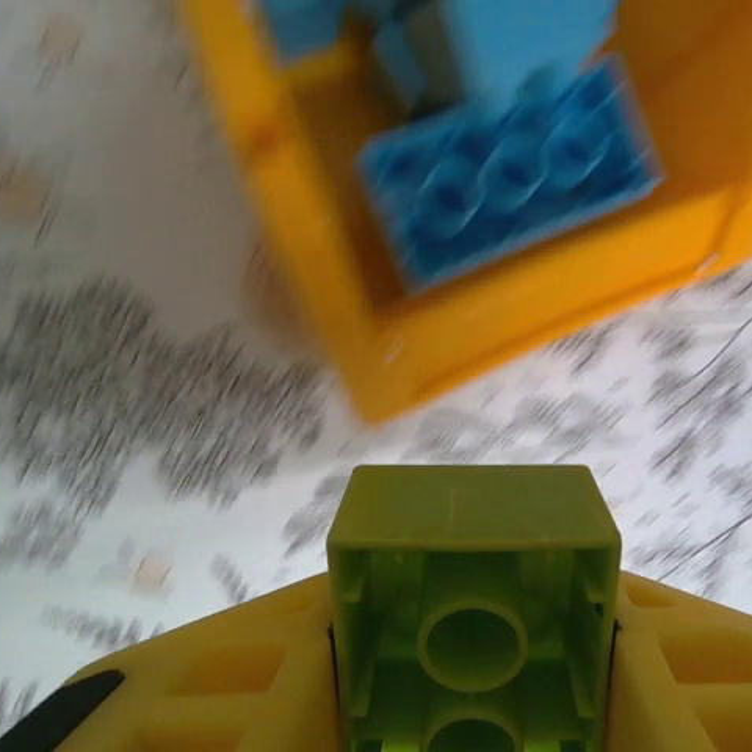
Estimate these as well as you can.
Query: Sorting the lime green brick near [472, 596] and the blue bricks by pixel row counted from the top, smallest first, which ends up first in the list: the blue bricks or the lime green brick near [472, 596]?
A) the lime green brick
B) the blue bricks
Result: B)
Query: If you crop this photo from the top edge downward, is the lime green brick near [472, 596] the last of the two to be cut away, compared with the blue bricks?
A) no
B) yes
Result: B)
Query: In a depth map where nearer surfaces are rendered brighter, which of the blue bricks or the lime green brick near [472, 596] would appear brighter?
A) the blue bricks
B) the lime green brick
Result: B)
